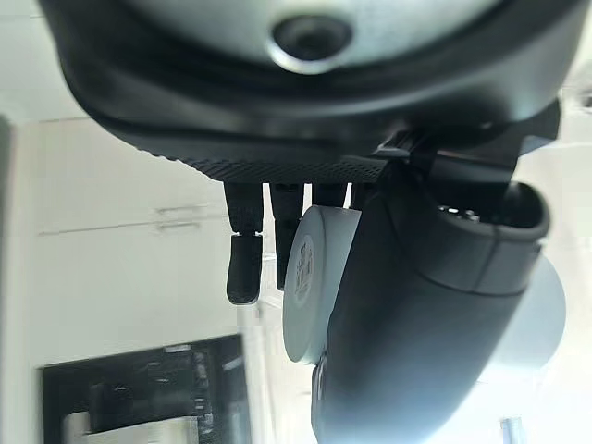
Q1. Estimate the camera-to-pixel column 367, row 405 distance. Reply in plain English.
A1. About 70 mm.

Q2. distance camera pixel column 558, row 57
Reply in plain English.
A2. Roughly 45 mm from the viewpoint.

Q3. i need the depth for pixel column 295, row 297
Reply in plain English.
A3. Roughly 117 mm from the viewpoint.

